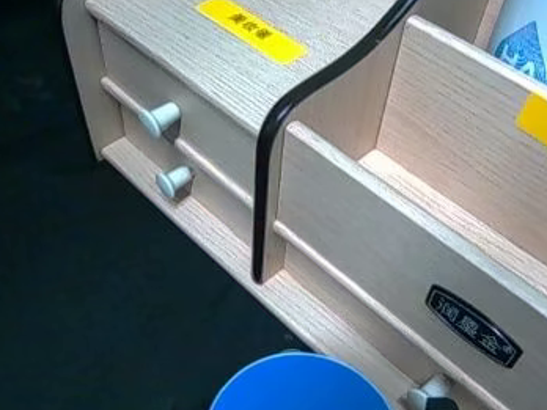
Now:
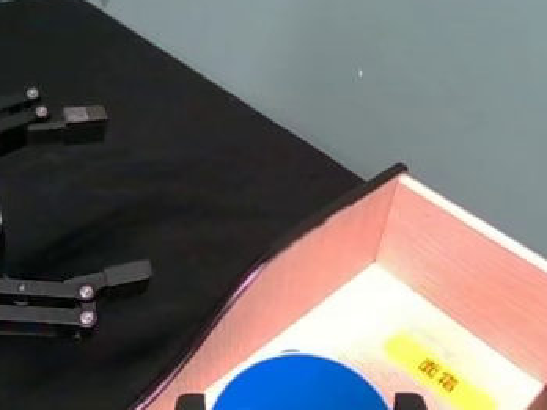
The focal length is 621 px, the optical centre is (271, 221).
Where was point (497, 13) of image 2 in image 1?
out of view
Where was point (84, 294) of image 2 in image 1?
out of view
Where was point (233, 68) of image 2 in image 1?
out of view
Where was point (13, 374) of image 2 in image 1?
[41, 30]
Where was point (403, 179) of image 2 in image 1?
out of view
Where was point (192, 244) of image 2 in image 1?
out of view
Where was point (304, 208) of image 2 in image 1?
out of view
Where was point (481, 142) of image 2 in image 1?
out of view
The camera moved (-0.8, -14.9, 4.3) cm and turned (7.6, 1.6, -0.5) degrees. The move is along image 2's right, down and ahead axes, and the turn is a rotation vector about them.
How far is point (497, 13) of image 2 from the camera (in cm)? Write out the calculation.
In image 1: out of view, so can't triangulate
Estimated depth ≈ 35.4 cm
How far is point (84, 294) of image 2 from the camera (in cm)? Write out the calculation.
In image 1: out of view, so can't triangulate
Estimated depth ≈ 23.1 cm
